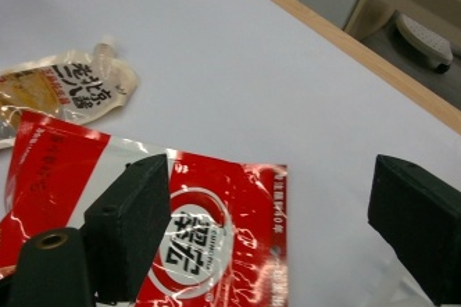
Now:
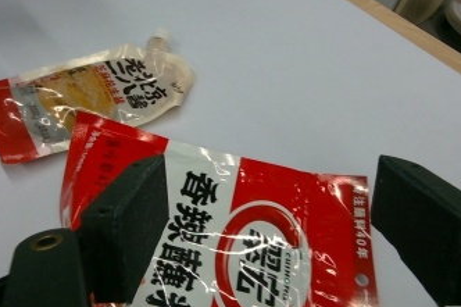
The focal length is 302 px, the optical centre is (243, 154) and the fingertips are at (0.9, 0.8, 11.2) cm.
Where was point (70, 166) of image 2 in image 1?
[14, 159]
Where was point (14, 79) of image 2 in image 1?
out of view
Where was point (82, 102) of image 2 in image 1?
[28, 102]
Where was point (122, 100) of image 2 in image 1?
[68, 101]
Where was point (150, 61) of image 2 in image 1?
[96, 66]
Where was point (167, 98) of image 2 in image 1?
[111, 99]
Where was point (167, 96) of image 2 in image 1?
[111, 97]
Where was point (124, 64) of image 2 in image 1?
[71, 68]
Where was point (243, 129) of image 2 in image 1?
[181, 126]
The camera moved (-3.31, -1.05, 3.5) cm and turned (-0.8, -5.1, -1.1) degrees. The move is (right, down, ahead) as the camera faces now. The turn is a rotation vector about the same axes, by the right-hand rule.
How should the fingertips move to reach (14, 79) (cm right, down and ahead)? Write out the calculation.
Same point in image 1: out of view, so can't triangulate
Depth by eye ~ 24.0 cm
Right of the camera ~ -18.4 cm
Down from the camera ~ -6.0 cm
Offset = (right, down, depth) - fingertips = (-18.4, -6.0, 24.0) - (0.9, 0.8, 11.2) = (-19.3, -6.8, 12.8) cm
Between the fingers? no
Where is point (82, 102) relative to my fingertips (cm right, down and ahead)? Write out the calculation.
Same point in image 1: (28, 102)
Lens distortion: small, but the parallax is too slight for a reliable depth
Depth by eye ~ 22.9 cm
Right of the camera = (x - centre x) * depth / focal length = (82 - 243) * 22.9 / 302 = -12.2 cm
Down from the camera = (y - centre y) * depth / focal length = (102 - 154) * 22.9 / 302 = -3.9 cm
Offset = (right, down, depth) - fingertips = (-12.2, -3.9, 22.9) - (0.9, 0.8, 11.2) = (-13.1, -4.7, 11.7) cm
Between the fingers? no
